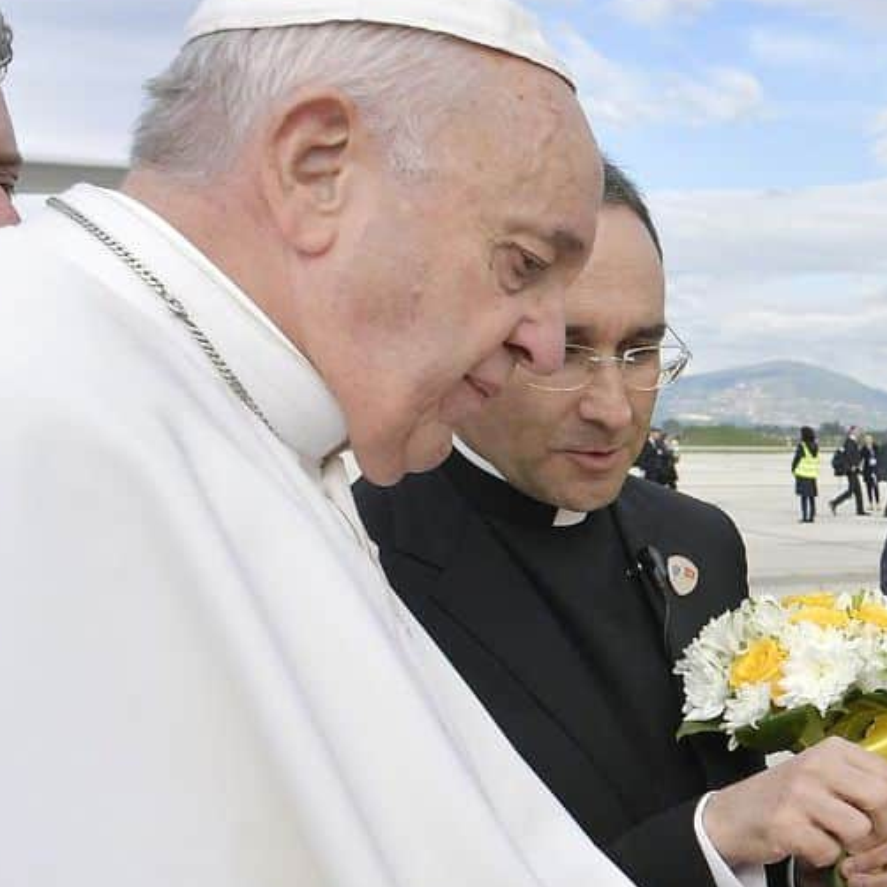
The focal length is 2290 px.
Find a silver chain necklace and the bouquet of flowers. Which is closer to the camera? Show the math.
Silver chain necklace: pixel (197, 333), depth ≈ 123.7 cm
Bouquet of flowers: pixel (817, 682), depth ≈ 175.0 cm
Compare the depths: 123.7 < 175.0
Answer: silver chain necklace
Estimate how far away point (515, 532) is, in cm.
182.3
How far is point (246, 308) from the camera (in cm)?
125.0
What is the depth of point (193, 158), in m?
1.261
